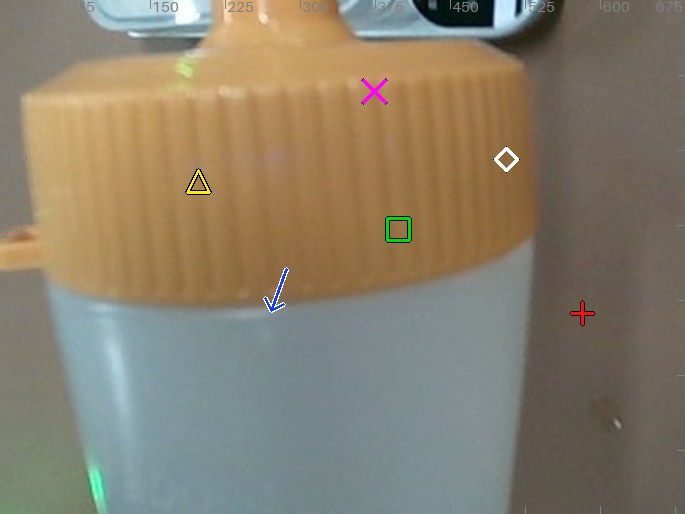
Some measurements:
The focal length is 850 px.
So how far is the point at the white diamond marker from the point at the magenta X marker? 1.7 cm
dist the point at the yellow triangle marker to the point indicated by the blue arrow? 1.2 cm
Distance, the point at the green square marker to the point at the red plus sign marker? 21.7 cm
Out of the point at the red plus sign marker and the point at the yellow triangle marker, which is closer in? The point at the yellow triangle marker
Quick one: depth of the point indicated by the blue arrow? 7.3 cm
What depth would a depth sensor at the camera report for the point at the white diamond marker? 8.2 cm
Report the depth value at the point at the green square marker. 7.4 cm
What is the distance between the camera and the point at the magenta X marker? 7.2 cm
